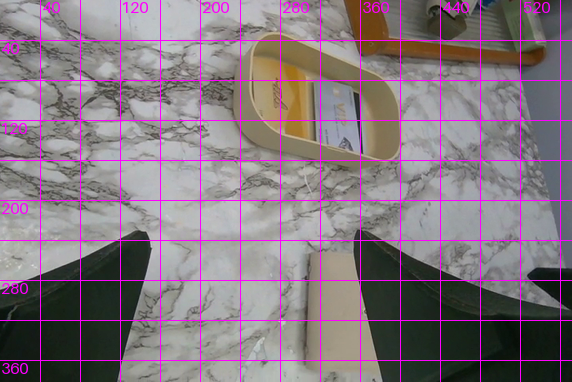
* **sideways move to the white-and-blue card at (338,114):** 0.087 m right
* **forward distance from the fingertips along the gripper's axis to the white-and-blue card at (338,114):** 0.227 m
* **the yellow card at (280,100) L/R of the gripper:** right
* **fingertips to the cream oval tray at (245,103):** 0.174 m
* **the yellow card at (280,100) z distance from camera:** 0.342 m
